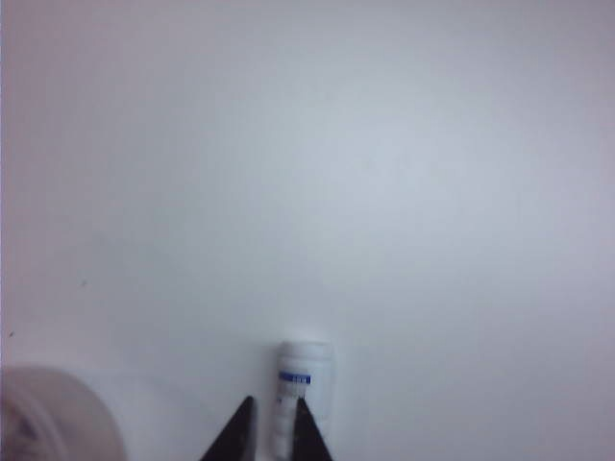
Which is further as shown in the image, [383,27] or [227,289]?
[383,27]

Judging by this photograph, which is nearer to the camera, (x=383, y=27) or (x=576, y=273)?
(x=576, y=273)

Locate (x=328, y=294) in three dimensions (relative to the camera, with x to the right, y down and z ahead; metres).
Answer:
(0.010, 0.044, 0.293)

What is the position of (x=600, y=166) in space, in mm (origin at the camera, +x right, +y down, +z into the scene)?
(193, -42, 294)

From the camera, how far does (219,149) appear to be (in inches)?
12.55

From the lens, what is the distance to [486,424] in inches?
10.62

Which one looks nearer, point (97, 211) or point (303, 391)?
point (303, 391)

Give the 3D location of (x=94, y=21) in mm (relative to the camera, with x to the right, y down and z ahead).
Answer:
(-174, -165, 349)

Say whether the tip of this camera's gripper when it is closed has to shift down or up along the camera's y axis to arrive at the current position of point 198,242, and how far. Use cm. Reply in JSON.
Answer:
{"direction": "up", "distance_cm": 2.8}

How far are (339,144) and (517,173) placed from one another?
0.402 ft

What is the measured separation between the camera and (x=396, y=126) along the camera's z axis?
0.312m

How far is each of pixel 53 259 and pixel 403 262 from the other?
0.806ft

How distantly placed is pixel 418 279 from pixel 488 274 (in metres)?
0.045

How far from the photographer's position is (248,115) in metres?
0.322

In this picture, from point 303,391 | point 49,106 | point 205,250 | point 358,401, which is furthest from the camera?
point 49,106

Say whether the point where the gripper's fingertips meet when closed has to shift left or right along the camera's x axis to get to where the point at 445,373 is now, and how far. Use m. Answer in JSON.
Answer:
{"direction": "right", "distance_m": 0.093}

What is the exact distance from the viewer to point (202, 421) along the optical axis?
0.929 feet

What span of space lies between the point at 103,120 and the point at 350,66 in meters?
0.190

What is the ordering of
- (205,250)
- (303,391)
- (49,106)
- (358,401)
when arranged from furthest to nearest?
(49,106), (205,250), (358,401), (303,391)

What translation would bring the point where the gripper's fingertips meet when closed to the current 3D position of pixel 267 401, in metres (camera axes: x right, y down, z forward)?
(-0.020, 0.074, 0.187)

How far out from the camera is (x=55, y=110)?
33.6 cm

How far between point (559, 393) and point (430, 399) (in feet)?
0.259

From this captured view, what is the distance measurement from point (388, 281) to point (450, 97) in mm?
139

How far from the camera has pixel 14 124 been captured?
33.6cm

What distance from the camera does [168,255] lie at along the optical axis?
0.306 meters

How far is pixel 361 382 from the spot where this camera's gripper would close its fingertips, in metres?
0.198

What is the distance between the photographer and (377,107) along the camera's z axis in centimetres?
31.5
